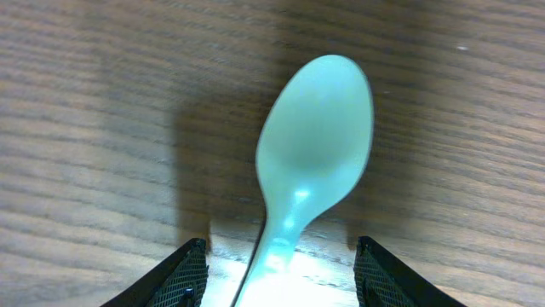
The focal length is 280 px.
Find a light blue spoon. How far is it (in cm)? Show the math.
Location: (317, 132)
Edge pixels: (257, 173), (345, 195)
Span in pixels = sqrt((345 - 257)**2 + (195 - 173)**2) = 91 px
Real span ~ 3.0 cm
Depth = focal length * real span / span in pixels = 280 * 3.0 / 91 = 9.2 cm
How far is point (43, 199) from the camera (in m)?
0.096
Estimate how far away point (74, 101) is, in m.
0.089
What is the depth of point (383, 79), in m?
0.089
